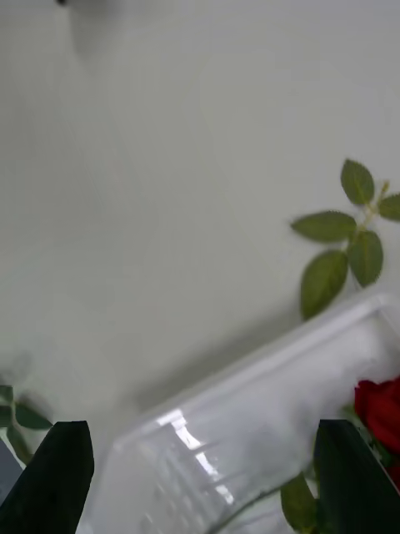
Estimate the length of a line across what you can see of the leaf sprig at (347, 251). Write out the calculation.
Real span: about 9.4 cm
Edges: (306, 216), (378, 278)
Span in the image = sqrt((378 - 306)^2 + (278 - 216)^2) = 95 px
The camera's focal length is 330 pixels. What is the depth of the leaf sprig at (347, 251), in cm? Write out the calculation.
Depth = focal length * real span / span in the image = 330 * 9.4 / 95 = 32.7 cm
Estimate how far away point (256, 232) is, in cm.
34.0
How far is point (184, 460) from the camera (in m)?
0.389
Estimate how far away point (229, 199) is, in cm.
33.9
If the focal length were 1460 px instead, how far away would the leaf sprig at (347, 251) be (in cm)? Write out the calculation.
Depth = focal length * real span / span in the image = 1460 * 9.4 / 95 = 144.5 cm
